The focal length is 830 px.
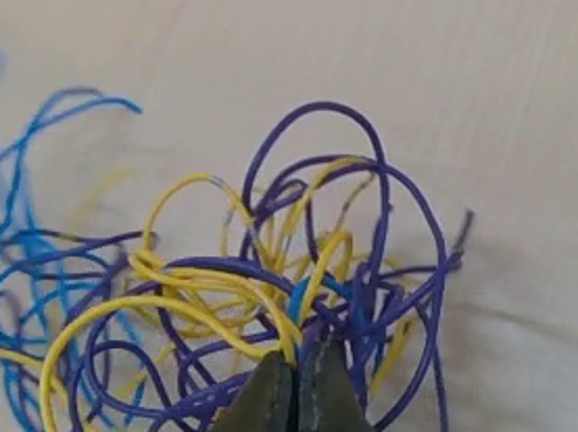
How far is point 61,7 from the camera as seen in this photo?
1.113 feet

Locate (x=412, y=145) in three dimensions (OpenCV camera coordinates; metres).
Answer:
(0.036, -0.020, 0.239)

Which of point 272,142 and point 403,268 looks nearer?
point 403,268

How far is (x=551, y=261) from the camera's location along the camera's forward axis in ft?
0.681

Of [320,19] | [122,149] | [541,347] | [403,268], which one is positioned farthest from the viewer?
[122,149]

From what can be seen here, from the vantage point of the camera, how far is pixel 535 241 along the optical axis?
0.212m

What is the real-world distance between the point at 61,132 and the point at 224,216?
0.086 meters

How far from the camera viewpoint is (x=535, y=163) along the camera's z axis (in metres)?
0.219

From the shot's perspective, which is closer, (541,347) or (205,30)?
(541,347)

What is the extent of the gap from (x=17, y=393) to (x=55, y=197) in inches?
2.79

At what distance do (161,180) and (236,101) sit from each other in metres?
0.037

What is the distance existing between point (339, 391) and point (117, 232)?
0.177 metres

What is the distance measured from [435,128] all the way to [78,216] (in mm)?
130

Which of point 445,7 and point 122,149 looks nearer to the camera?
point 445,7

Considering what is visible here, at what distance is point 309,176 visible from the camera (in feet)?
0.826

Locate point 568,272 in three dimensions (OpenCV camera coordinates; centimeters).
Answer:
(7.1, 1.4, 20.4)

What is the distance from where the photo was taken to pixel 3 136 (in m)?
0.327

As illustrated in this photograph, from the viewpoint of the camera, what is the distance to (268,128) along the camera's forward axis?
26.7cm

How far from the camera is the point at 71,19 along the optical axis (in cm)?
33.3

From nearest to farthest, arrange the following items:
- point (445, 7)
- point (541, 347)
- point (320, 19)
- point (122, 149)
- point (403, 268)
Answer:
point (541, 347) < point (403, 268) < point (445, 7) < point (320, 19) < point (122, 149)

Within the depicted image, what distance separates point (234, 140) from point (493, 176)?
0.089 meters

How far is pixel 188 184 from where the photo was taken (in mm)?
274

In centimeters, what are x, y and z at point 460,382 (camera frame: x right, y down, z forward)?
(4.4, 4.3, 20.7)
